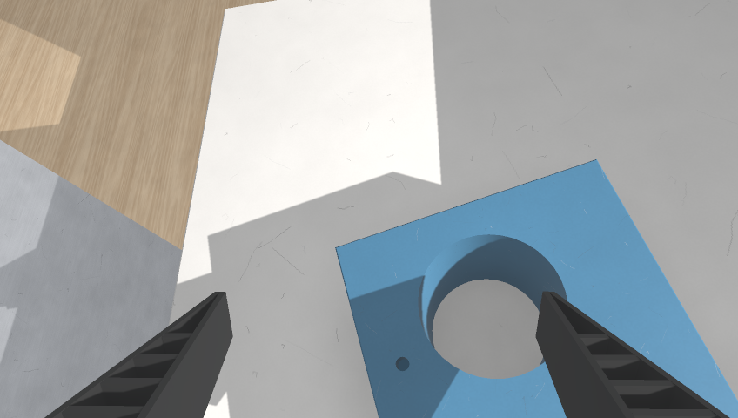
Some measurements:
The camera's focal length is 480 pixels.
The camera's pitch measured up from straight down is 27°.
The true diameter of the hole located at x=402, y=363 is 5 mm.
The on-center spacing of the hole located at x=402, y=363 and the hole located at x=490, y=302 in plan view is 37 mm.
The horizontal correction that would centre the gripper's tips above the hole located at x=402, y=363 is 12 mm.
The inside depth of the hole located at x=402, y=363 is 6 mm.
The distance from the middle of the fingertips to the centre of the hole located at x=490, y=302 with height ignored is 35 mm.
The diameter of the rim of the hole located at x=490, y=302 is 51 mm.
